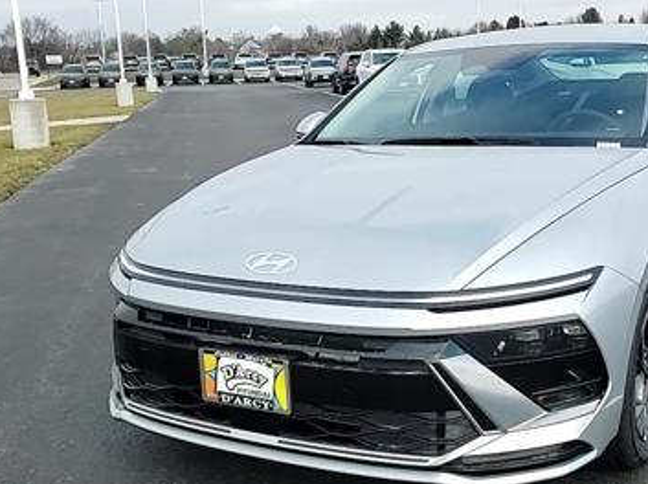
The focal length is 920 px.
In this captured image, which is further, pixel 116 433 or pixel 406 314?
pixel 116 433

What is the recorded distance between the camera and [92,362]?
4788 mm

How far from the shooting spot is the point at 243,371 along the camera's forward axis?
284cm

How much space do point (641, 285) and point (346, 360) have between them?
1046mm

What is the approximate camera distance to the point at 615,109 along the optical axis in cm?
390

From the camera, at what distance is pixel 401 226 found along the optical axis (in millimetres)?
2979

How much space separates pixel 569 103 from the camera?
4.04 meters

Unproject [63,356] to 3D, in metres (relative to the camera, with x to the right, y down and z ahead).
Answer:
(-1.36, 0.60, 4.91)

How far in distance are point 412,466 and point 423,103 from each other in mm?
2234

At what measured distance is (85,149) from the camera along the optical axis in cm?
1642

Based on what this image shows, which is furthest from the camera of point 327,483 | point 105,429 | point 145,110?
point 145,110

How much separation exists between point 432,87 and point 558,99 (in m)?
0.71

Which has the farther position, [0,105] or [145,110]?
[0,105]

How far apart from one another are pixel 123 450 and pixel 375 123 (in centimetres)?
191

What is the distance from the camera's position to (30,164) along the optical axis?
542 inches

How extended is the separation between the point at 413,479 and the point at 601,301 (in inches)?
30.8

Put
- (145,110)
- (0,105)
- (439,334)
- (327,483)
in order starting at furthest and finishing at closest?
(0,105), (145,110), (327,483), (439,334)

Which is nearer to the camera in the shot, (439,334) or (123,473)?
(439,334)

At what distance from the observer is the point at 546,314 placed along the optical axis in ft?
8.74

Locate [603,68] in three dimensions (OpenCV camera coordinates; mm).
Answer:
(1267, -787, 4182)

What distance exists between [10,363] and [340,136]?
81.4 inches

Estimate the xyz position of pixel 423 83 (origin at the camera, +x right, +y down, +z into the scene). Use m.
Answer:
(0.50, -0.79, 4.64)

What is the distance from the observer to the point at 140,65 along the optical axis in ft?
239
